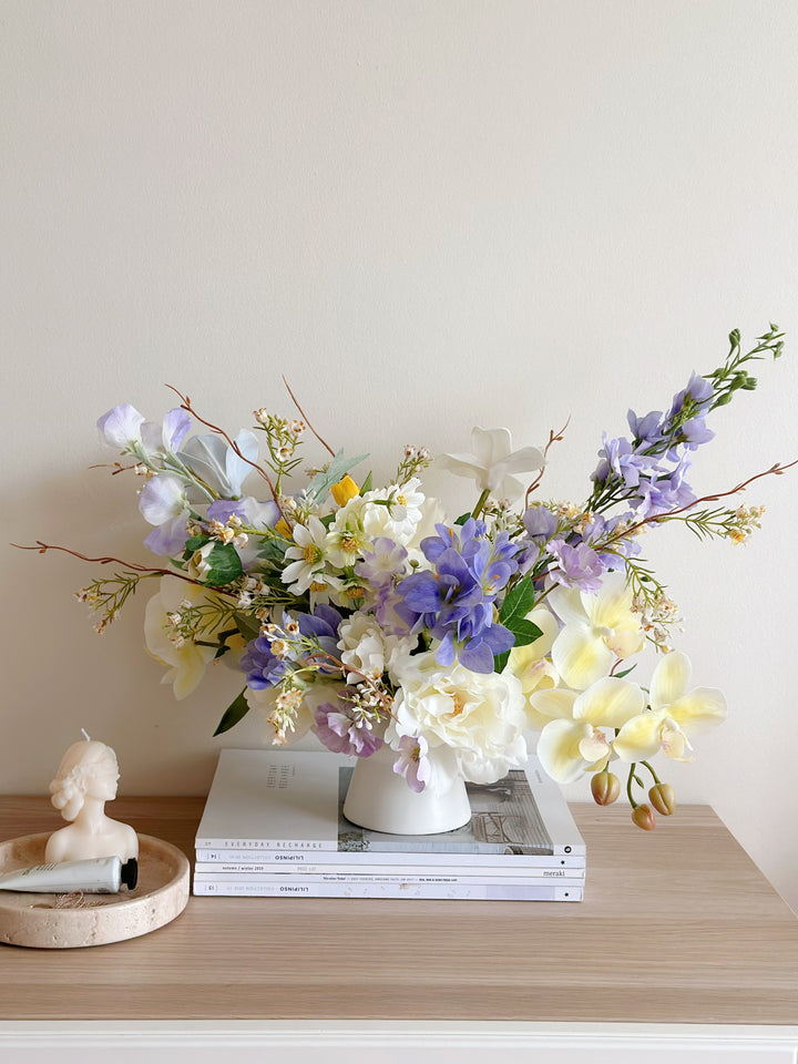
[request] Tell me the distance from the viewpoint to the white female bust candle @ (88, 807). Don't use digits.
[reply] One thousand one hundred twelve millimetres
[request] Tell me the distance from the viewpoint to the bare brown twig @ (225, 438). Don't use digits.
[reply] One thousand two hundred thirty-six millimetres
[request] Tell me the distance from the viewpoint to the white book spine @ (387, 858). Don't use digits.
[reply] One thousand one hundred thirty-one millimetres
